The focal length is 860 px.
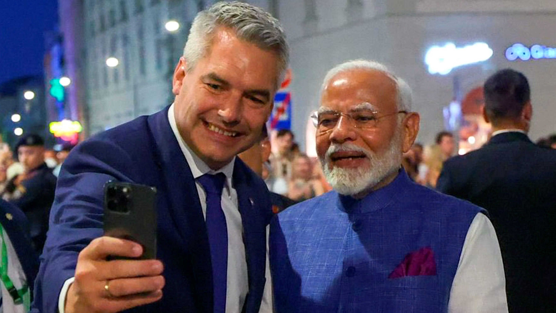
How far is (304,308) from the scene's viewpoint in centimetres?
296

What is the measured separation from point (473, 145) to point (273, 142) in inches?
110

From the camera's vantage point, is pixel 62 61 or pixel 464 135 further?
pixel 62 61

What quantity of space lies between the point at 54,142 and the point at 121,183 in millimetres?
73959

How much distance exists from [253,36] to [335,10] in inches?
726

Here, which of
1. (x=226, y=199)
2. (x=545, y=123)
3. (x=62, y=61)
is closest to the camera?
(x=226, y=199)

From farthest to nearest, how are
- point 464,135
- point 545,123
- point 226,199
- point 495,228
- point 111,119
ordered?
point 111,119 > point 545,123 > point 464,135 > point 495,228 > point 226,199

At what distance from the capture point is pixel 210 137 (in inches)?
102

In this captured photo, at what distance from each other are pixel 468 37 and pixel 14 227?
16210 millimetres

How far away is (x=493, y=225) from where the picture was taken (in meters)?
4.72

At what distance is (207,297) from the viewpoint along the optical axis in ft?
8.09

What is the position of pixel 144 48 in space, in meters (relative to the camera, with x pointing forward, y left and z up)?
(43.62, 6.80, 5.50)

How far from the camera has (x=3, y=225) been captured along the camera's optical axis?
3795 mm

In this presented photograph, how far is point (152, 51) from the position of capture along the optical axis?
138 feet

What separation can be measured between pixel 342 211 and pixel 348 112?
0.40m

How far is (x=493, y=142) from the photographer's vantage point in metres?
4.88

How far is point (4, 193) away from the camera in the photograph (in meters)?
9.18

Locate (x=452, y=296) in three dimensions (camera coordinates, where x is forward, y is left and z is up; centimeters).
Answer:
(282, -57, -46)

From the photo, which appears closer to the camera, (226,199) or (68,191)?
(68,191)

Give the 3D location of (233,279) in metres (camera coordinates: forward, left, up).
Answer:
(2.64, 0.14, -0.38)

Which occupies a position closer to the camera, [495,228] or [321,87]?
[321,87]

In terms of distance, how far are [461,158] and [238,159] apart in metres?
2.23

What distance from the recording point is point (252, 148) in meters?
5.38
